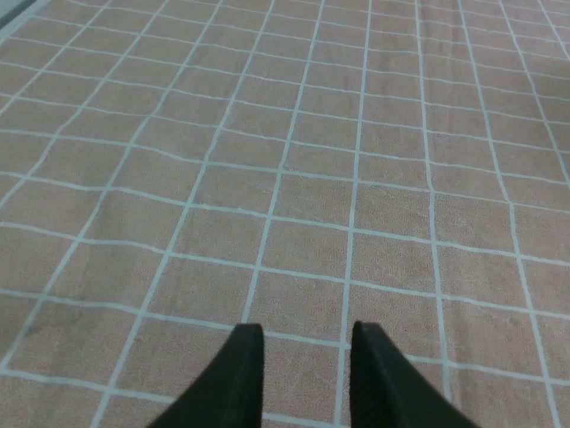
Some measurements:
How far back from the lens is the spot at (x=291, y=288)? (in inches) about 10.8 in
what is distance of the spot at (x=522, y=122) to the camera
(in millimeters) about 418 mm
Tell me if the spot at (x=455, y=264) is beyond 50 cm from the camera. no
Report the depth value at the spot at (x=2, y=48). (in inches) about 16.9 in
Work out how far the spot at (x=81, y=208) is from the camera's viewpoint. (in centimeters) about 30.3 cm
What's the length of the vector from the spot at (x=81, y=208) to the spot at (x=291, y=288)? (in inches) about 5.0 in
